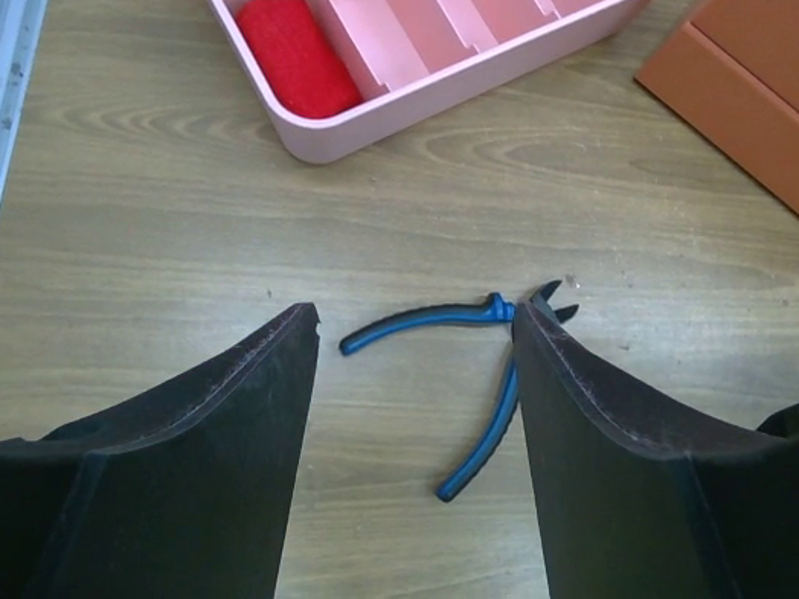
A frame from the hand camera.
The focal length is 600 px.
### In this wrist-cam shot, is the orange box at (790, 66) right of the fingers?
Yes.

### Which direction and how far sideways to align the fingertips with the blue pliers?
My estimate is 4.3 cm right.

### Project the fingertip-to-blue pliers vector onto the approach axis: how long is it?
Estimated 12.4 cm.

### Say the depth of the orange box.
36.3 cm.

